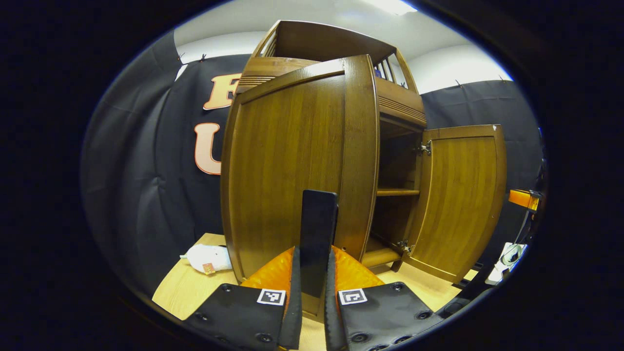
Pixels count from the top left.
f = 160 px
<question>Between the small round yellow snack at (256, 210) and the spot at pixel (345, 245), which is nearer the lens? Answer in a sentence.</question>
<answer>This photo doesn't show any small round yellow snack.</answer>
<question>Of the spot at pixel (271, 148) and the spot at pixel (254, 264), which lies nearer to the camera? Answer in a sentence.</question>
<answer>The spot at pixel (271, 148) and the spot at pixel (254, 264) differ in depth, and the closer of them is the spot at pixel (271, 148).</answer>
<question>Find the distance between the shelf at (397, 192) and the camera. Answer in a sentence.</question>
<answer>The estimated depth of the shelf at (397, 192) from the camera is 38.4 cm.</answer>
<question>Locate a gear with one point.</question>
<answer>I can't tell, because I don't see any gear.</answer>
